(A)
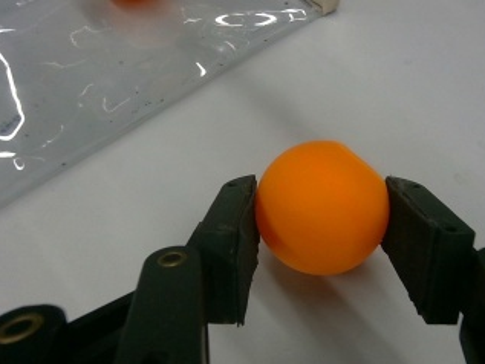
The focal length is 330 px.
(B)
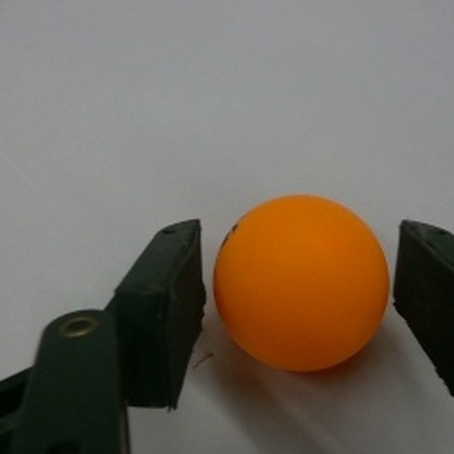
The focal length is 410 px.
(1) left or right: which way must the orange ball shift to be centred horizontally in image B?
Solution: left
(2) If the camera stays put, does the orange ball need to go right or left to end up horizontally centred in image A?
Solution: left
